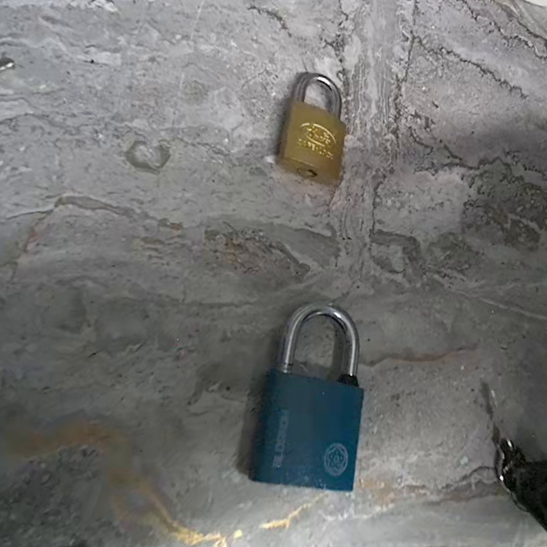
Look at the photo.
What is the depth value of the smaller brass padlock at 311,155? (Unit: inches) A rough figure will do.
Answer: ~8 inches
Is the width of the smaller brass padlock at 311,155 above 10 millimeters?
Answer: yes
